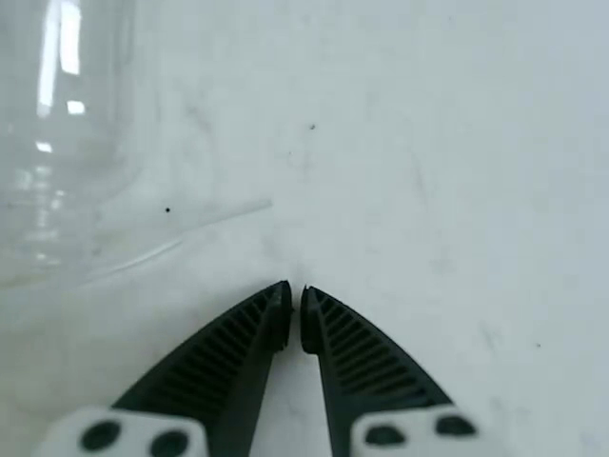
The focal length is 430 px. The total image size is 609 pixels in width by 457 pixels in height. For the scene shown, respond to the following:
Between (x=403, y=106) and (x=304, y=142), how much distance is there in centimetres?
4.7

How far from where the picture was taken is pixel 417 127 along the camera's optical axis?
0.582ft

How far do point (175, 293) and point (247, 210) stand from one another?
3.7 centimetres

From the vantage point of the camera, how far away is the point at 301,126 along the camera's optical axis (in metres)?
0.161

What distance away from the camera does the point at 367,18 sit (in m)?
0.178

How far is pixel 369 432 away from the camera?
0.075 m

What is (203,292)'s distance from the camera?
0.145 metres

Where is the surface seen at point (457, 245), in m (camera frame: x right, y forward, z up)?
(0.059, 0.175, -0.007)

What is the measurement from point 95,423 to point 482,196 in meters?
0.161

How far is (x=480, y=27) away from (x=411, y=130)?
6.7 centimetres

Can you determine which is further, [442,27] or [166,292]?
[442,27]

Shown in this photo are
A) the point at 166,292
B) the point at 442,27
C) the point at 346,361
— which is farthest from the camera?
the point at 442,27

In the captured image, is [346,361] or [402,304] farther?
[402,304]

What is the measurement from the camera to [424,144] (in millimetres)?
177

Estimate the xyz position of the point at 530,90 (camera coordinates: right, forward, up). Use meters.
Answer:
(0.102, 0.202, 0.065)

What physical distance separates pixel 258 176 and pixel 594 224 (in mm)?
159

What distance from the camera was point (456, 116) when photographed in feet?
0.606

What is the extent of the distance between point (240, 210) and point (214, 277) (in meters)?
0.025

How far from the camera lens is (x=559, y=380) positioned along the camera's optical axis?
17.9cm

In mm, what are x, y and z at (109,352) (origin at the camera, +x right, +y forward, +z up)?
(-64, 135, -39)

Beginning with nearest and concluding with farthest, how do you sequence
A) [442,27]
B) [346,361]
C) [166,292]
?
[346,361]
[166,292]
[442,27]

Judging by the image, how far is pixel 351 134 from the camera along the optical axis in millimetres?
167

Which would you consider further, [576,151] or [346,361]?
[576,151]
